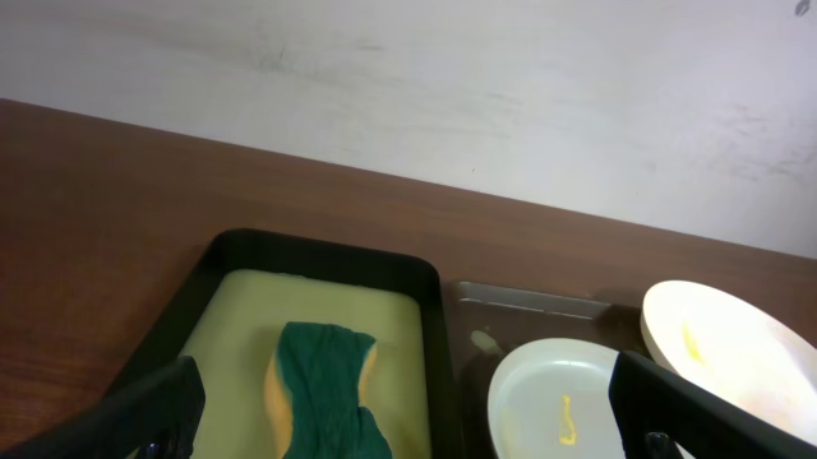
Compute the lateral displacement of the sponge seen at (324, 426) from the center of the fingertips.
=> 1.8 inches left
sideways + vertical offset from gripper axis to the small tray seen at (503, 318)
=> 3.5 inches right; 6.9 inches down
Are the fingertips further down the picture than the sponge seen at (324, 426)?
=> no
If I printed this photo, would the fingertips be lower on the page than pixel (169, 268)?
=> yes
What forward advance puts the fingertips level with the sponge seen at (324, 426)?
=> 3.4 inches
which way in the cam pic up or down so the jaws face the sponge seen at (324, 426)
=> down
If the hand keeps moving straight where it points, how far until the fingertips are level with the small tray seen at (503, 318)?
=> 9.6 inches
